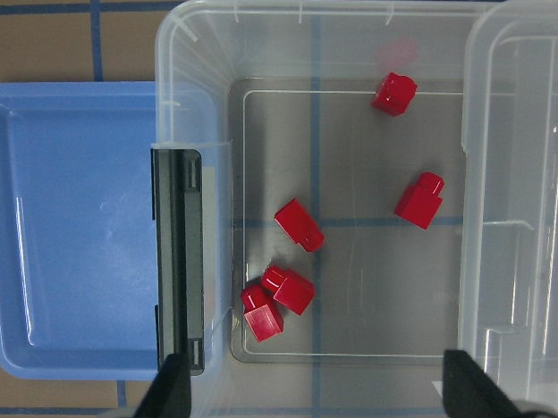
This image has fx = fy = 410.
1. Between pixel (277, 240) and pixel (205, 362), what's closest to the camera?
1: pixel (277, 240) 2: pixel (205, 362)
2
2. I'd like the distance from the camera to pixel (87, 293).
1: 0.281 m 2: 0.486 m
2
3. In this photo, does pixel (143, 198) lie less than 0.3 m from the point the shot was taken from?
1: Yes 2: No
2
4. What's the camera's distance to pixel (140, 348)?
1: 0.706 m 2: 0.494 m
2
5. Tell me the distance from the viewpoint to pixel (330, 386).
1: 0.493 m 2: 0.873 m
1
6. Pixel (136, 283) closer than 0.4 m to the lens?
1: No 2: Yes
1
